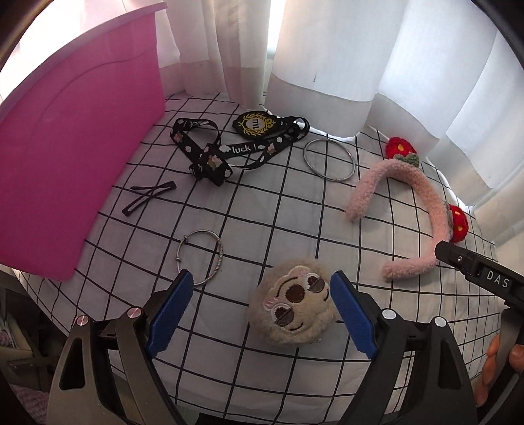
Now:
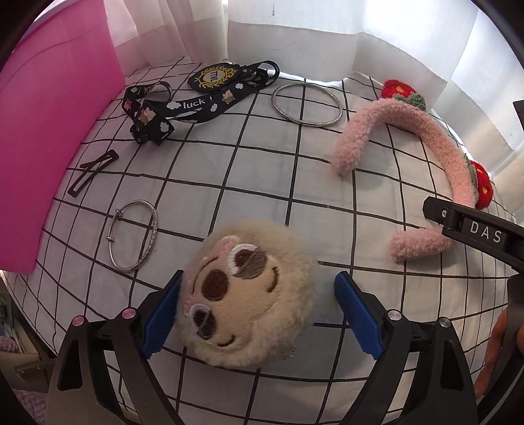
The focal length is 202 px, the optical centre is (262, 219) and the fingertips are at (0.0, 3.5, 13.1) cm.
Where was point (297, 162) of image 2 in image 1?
[323, 211]
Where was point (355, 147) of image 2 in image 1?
[364, 203]
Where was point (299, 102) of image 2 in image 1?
[324, 157]
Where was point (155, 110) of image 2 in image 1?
[220, 157]
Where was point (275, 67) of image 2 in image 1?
[305, 122]
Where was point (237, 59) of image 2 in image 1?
[274, 109]
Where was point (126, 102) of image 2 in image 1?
[176, 135]
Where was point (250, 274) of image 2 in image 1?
[316, 290]
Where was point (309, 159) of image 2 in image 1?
[331, 208]
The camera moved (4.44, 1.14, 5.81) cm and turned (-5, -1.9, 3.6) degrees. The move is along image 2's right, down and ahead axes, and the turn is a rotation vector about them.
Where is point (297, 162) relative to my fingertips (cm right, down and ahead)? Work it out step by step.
Match in image 1: (323, 211)
Lens distortion: small
Corrected for the turn = (323, 211) rotated by (5, 1.9, -3.6) degrees = (330, 189)
Parallax in x = 330 - 297 = 33 px
Pixels from centre = 330 - 262 = 68 px
Depth = (focal length * move right - pixels from centre * move ahead) / parallax = (202 * 4.44 - 68 * 5.81) / 33 = (896.88 - 395.08) / 33 = 501.8 / 33 = 15.2 cm
Right of the camera = (x - centre x) * depth / focal length = (297 - 262) * 15.2 / 202 = 2.6 cm
Down from the camera = (y - centre y) * depth / focal length = (162 - 219) * 15.2 / 202 = -4.3 cm
From the fingertips = (right, down, depth) - fingertips = (2.6, -4.3, 15.2) - (0.0, 3.5, 13.1) = (2.6, -7.8, 2.1) cm
Between the fingers? no
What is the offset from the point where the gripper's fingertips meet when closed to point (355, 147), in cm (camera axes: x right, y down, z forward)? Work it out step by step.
Match in image 1: (364, 203)
Lens distortion: too large to triangulate
Depth by eye ≈ 12.6 cm
Right of the camera ≈ 6.6 cm
Down from the camera ≈ -5.1 cm
From the fingertips = (right, down, depth) - fingertips = (6.6, -5.1, 12.6) - (0.0, 3.5, 13.1) = (6.6, -8.6, -0.5) cm
Between the fingers? no
